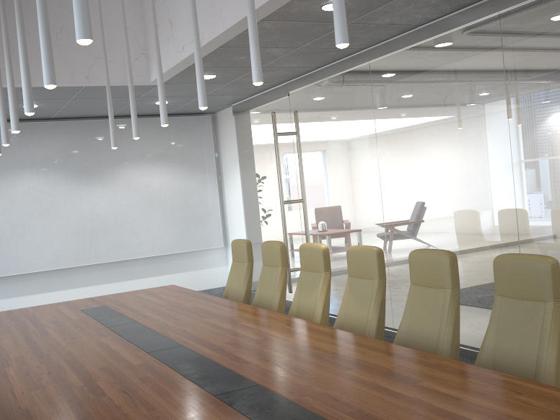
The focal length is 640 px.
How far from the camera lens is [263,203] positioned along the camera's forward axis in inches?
418

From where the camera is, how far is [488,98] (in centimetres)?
619

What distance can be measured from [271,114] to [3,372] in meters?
6.25

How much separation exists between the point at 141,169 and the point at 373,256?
23.2 feet

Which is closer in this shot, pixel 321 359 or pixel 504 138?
pixel 321 359

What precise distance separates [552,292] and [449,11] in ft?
12.0

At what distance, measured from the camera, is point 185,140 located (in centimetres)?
1167

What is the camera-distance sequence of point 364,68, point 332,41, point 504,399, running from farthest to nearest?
point 364,68, point 332,41, point 504,399

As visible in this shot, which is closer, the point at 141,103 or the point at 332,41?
the point at 332,41

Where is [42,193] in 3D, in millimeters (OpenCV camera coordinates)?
(-3936, -282, 10469)

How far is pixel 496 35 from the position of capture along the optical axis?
603cm

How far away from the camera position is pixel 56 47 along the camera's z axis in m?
7.75

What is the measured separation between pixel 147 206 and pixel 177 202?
0.56 m

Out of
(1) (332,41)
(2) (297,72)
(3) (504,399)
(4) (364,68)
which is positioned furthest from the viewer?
(2) (297,72)

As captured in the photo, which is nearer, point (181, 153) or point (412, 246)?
point (412, 246)

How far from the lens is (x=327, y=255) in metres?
5.75

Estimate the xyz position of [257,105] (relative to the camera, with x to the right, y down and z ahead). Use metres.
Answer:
(-0.37, -1.70, 10.39)

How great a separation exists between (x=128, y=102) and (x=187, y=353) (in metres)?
6.42

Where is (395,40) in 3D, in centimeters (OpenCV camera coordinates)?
(129, -190, 723)

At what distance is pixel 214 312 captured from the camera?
5.64 meters

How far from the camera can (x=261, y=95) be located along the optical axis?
10.2 meters

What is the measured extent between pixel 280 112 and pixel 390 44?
280 centimetres

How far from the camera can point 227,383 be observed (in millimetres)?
3475
